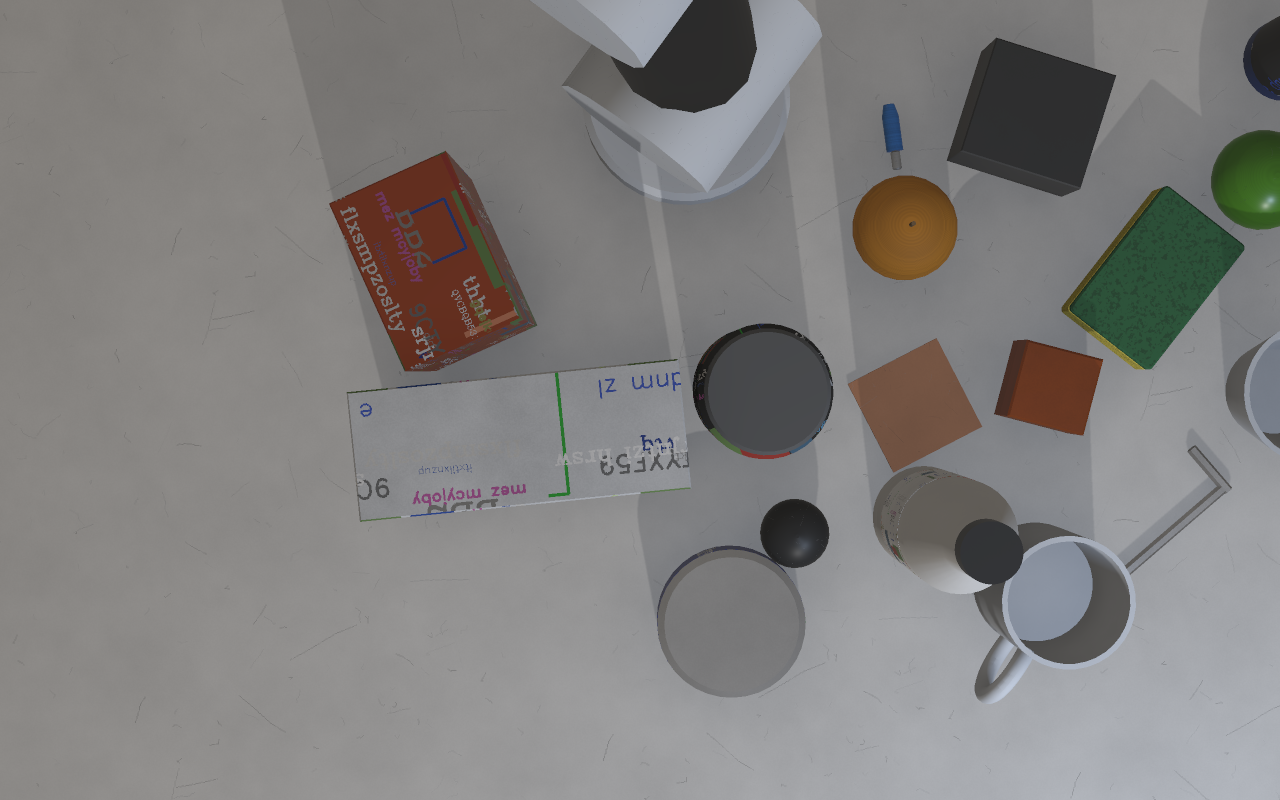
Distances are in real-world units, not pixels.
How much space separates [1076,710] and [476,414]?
43.6 centimetres

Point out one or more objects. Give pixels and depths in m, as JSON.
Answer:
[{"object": "box", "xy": [433, 264], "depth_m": 1.030}, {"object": "ball", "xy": [794, 533], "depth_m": 1.153}]

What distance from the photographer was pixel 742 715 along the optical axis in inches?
47.01

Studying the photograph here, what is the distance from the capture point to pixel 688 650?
1.158 metres

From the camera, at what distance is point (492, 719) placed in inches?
47.01

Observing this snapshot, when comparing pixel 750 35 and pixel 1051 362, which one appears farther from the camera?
pixel 1051 362

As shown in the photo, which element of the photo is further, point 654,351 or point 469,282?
point 654,351

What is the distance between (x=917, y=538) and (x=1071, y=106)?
0.895 feet

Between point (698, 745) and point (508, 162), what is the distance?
36.0 centimetres

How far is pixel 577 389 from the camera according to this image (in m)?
0.979

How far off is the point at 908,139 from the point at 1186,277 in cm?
17.8

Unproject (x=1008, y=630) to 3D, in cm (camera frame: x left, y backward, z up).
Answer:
(-19.9, -109.7, -12.5)

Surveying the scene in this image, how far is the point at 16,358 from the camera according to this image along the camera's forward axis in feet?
3.907

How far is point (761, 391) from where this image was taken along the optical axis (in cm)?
106.1

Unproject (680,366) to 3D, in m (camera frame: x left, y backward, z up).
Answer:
(-0.024, -1.191, 0.020)

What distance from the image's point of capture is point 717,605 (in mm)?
1158

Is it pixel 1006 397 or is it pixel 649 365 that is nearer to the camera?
pixel 649 365

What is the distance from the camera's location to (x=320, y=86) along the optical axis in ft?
3.899
